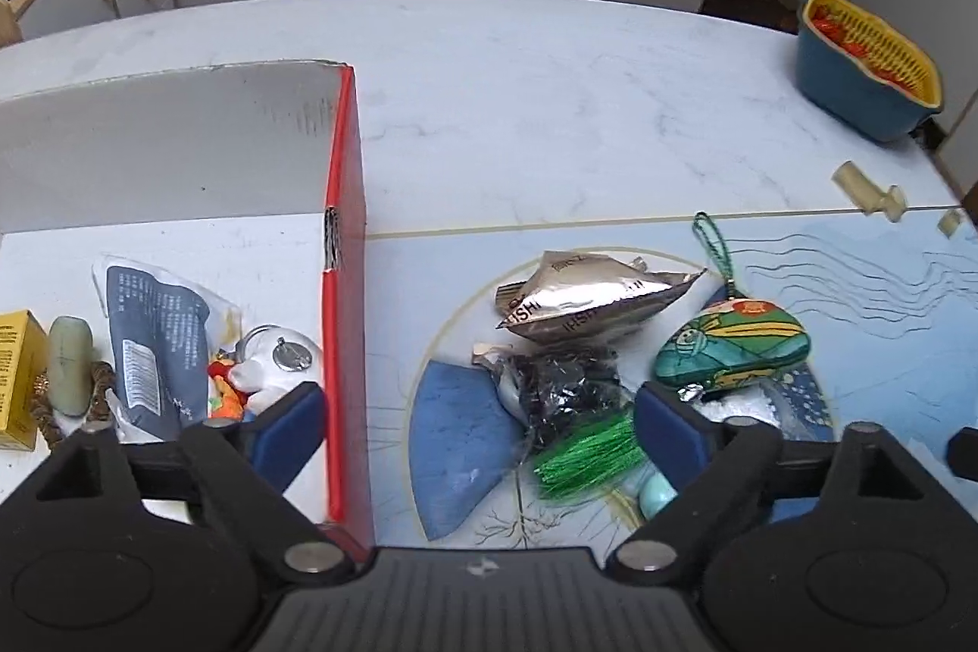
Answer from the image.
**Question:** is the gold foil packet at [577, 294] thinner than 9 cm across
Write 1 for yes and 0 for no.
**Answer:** 1

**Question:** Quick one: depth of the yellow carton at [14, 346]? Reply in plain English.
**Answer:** It's roughly 22.6 cm from the lens.

